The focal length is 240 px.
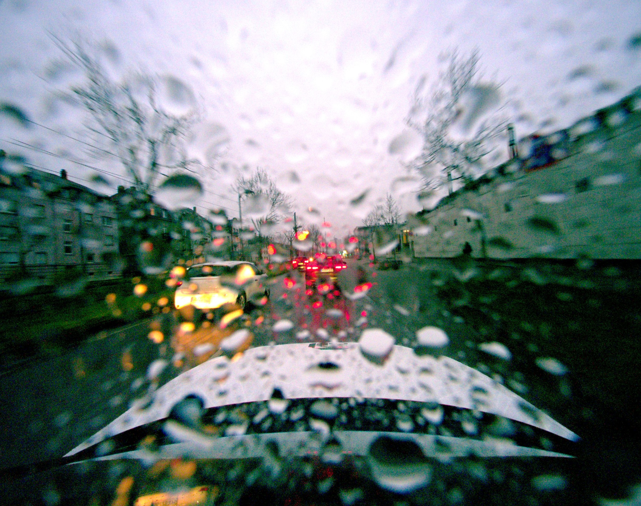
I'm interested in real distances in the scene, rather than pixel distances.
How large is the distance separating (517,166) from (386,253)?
144 ft

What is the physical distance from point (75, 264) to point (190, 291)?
4387 cm

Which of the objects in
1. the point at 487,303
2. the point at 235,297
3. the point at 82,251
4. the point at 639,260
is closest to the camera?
the point at 487,303

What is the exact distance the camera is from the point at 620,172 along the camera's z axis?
9.37m

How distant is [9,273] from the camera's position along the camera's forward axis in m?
28.1

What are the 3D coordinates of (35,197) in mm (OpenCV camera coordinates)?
(-37587, -6943, 31101)

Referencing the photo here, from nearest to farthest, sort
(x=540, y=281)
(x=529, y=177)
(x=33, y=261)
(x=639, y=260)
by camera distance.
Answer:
(x=529, y=177), (x=540, y=281), (x=639, y=260), (x=33, y=261)

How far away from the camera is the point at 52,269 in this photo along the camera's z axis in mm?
32235

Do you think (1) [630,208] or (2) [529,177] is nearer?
(2) [529,177]

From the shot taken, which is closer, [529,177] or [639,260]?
[529,177]

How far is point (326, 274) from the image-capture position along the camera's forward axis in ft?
31.0

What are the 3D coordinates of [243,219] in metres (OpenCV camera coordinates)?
(-6.44, -2.52, 19.02)

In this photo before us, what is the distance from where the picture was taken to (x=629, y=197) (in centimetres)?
910

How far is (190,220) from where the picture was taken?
205 ft

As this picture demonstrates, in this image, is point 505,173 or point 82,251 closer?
point 505,173

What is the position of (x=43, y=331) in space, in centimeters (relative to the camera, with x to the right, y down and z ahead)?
(-600, 168, 511)

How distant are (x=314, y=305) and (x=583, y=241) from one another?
41.5ft

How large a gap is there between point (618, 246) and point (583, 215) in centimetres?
200

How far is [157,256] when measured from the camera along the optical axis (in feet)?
167

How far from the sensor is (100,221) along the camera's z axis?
39.3 m

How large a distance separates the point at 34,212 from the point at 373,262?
44389 millimetres

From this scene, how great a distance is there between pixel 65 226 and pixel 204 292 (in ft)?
149

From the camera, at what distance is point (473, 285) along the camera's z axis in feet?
24.4
